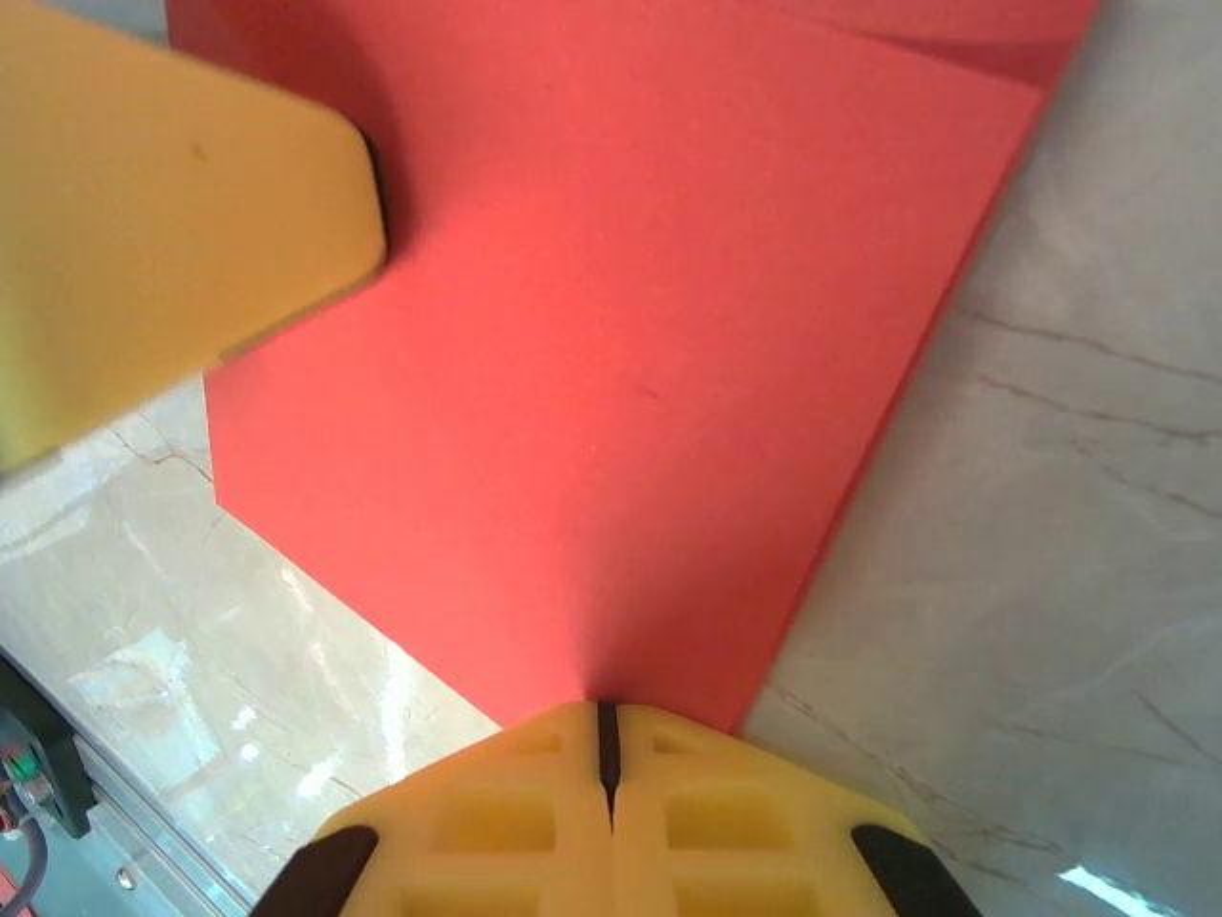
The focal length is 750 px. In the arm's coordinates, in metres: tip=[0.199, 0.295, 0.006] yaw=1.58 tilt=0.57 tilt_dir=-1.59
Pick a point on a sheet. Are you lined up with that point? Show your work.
Sheet: at (611, 365)
Spot straight below the gripper: (619, 737)
Error right in the picture ≈ 0.001 m
Error up in the picture ≈ 0.050 m
Picture right, in the arm's axes = (cos(yaw), sin(yaw)) = (cos(1.58), sin(1.58)) = (-0.009, 1.000)
Picture up, in the arm's axes = (-sin(yaw), cos(yaw)) = (-1.000, -0.009)
Move = error right * picture right + error up * picture up = 0.001 * (-0.009, 1.000) + 0.050 * (-1.000, -0.009) = (-0.050, 0.001) m
Goal = tip + move = (0.199, 0.295) + (-0.050, 0.001) = (0.149, 0.296) m
Length of the move = sqrt((-0.050)^2 + 0.001^2) = 0.050 m
Lined up (within 0.02 m)? 0.050 >= 0.02, so no
